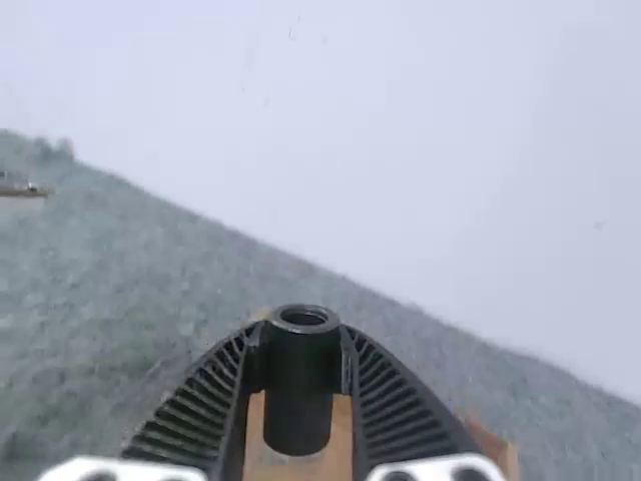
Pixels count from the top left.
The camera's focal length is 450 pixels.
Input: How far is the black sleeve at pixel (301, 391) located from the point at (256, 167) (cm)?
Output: Approximately 29.4 cm.
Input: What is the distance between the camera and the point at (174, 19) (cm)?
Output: Approximately 34.9 cm.
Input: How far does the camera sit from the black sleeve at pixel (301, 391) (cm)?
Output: Approximately 11.1 cm.
